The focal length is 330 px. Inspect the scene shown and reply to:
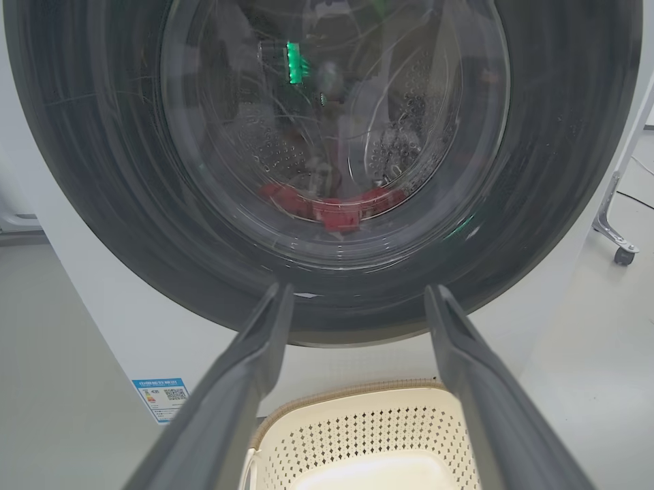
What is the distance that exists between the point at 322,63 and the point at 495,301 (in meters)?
0.34

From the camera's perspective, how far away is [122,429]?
53.2 cm

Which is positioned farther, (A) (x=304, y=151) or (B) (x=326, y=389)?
(B) (x=326, y=389)

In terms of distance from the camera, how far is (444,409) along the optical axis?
0.41 m

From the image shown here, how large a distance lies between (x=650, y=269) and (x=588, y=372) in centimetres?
55.5

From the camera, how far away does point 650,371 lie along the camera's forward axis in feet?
1.85

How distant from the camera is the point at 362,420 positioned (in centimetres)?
43.1

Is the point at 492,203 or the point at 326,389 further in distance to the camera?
the point at 326,389

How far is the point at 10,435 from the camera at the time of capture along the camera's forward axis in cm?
53.1

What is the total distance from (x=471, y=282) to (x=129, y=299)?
0.37 metres

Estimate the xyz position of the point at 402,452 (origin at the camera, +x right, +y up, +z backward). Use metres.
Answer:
(0.109, -0.304, -0.455)

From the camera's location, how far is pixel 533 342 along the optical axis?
0.44 metres

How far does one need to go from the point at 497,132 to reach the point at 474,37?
0.08 meters

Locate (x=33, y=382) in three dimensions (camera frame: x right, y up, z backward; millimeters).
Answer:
(-525, -246, -619)

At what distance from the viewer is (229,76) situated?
0.32m

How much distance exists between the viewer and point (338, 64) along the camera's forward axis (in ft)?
1.05

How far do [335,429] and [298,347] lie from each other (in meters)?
0.12

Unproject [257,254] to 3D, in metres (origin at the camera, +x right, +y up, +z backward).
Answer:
(-0.069, -0.010, -0.352)

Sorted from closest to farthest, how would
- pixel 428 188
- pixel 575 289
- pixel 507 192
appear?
pixel 507 192
pixel 428 188
pixel 575 289

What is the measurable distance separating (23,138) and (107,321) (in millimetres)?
203

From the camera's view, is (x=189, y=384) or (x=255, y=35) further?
(x=189, y=384)

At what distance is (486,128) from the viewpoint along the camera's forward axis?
0.30 metres

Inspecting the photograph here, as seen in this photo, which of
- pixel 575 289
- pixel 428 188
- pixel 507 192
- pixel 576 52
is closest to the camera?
pixel 576 52
